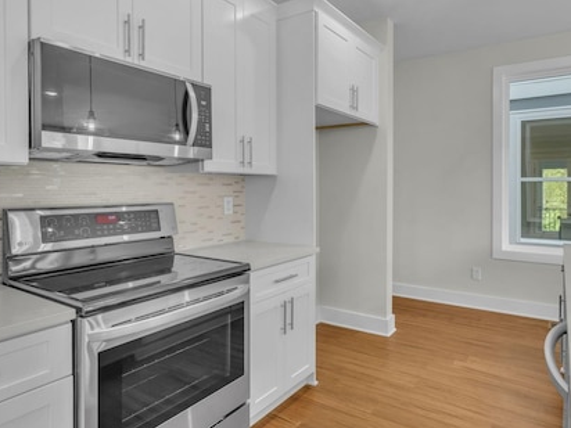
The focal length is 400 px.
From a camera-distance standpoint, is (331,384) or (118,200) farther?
(331,384)

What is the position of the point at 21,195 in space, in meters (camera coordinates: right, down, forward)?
(-1.10, -0.08, 1.85)

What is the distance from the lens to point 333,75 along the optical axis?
2659mm

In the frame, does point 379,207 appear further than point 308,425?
Yes

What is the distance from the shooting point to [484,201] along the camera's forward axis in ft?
12.5

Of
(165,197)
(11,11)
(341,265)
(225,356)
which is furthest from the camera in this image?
(341,265)

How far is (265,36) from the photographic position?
2503 millimetres

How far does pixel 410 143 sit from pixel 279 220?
2235mm

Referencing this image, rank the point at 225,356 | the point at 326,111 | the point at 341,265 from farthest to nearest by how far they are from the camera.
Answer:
the point at 341,265 → the point at 326,111 → the point at 225,356

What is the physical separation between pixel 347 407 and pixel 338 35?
2.36m

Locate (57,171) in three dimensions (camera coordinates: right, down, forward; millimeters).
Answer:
(-1017, -201, 1962)

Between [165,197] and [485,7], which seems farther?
[485,7]

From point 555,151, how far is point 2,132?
4267 millimetres

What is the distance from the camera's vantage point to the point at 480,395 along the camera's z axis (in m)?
2.36

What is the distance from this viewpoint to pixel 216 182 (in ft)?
8.84

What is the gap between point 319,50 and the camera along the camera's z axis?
2.49m

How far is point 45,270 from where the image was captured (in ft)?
5.97

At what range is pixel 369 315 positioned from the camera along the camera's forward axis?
3.43 metres

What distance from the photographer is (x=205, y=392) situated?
6.01 ft

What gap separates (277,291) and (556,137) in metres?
3.31

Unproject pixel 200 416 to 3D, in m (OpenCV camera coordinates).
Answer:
(-0.35, 0.85, 1.80)

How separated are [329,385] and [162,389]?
125cm

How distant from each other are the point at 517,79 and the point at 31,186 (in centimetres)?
394
